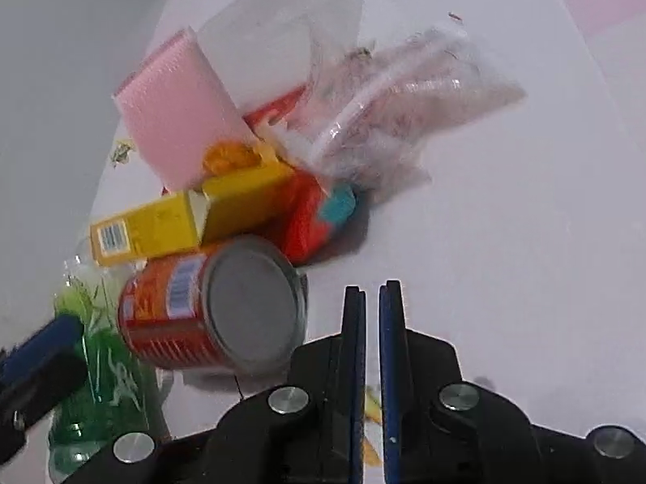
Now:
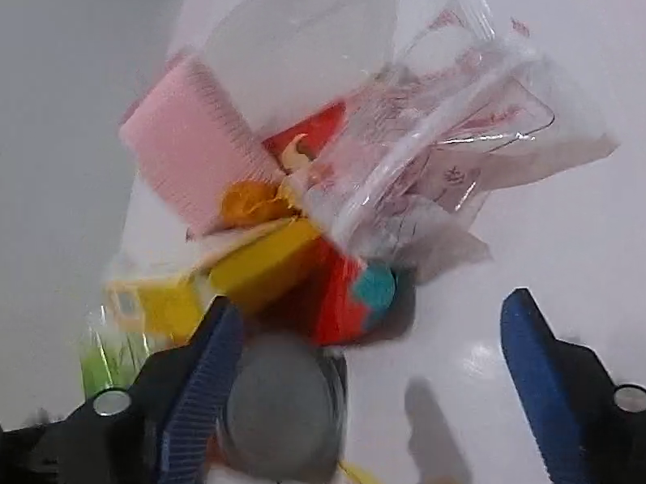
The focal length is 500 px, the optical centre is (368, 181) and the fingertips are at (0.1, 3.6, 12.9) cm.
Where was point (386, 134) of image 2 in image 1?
[352, 85]
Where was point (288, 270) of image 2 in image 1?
[262, 202]
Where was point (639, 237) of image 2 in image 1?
[541, 156]
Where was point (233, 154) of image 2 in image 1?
[216, 120]
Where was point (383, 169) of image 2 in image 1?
[351, 106]
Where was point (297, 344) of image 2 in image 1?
[272, 251]
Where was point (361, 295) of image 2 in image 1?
[325, 215]
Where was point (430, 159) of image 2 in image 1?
[386, 104]
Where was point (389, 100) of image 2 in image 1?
[353, 72]
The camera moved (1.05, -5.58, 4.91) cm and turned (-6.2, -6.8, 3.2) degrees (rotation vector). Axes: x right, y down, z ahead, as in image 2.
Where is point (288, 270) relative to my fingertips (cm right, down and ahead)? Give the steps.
Same point in image 1: (262, 202)
Lens distortion: small
With the camera's turn undone = (262, 202) rotated by (6.2, 6.8, -3.2) degrees = (323, 152)
Parallax in y = 152 - 270 = -118 px
Pixels from centre = 152 - 181 = -29 px
Depth = (focal length * move down - pixels from centre * move ahead) / parallax = (500 * (-5.58) - (-29) * 4.91) / (-118) = (-2790 - (-142.39)) / (-118) = -2647.61 / (-118) = 22.4 cm
Right of the camera = (x - centre x) * depth / focal length = (288 - 368) * 22.4 / 500 = -3.6 cm
Down from the camera = (y - centre y) * depth / focal length = (270 - 181) * 22.4 / 500 = 4.0 cm
Offset = (right, down, depth) - fingertips = (-3.6, 4.0, 22.4) - (0.1, 3.6, 12.9) = (-3.7, 0.4, 9.5) cm
Between the fingers? no
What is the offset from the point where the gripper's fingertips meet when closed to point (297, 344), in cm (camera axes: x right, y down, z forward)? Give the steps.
Same point in image 1: (272, 251)
Lens distortion: small
With the camera's turn undone = (272, 251) rotated by (6.2, 6.8, -3.2) degrees = (336, 199)
Parallax in y = 199 - 344 = -145 px
Pixels from centre = 199 - 181 = 18 px
Depth = (focal length * move down - pixels from centre * move ahead) / parallax = (500 * (-5.58) - 18 * 4.91) / (-145) = (-2790 - 88.38) / (-145) = -2878.38 / (-145) = 19.9 cm
Right of the camera ≈ -2.9 cm
Down from the camera ≈ 6.8 cm
Offset = (right, down, depth) - fingertips = (-2.9, 6.8, 19.9) - (0.1, 3.6, 12.9) = (-3.0, 3.2, 7.0) cm
Between the fingers? no
